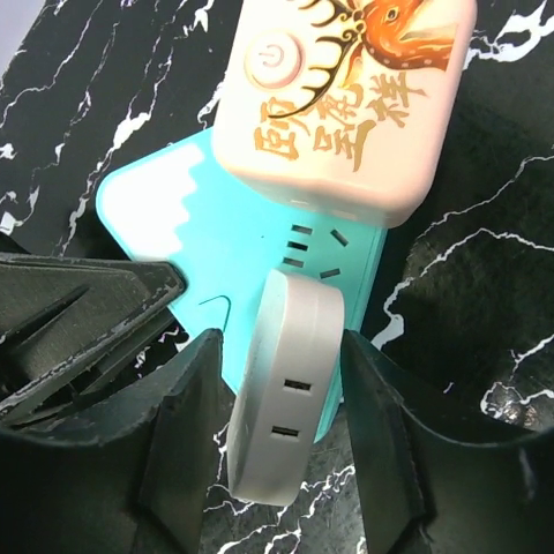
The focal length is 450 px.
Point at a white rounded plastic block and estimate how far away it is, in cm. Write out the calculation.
Pixel: (297, 339)
Edges: (254, 501), (312, 279)
Apparent span = sqrt((312 - 254)^2 + (501 - 279)^2) = 229 px
Actual span: about 6.3 cm
Depth = focal length * actual span / apparent span = 450 * 6.3 / 229 = 12.4 cm
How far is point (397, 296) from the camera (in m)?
0.188
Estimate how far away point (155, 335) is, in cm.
21.1
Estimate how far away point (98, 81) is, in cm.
25.8
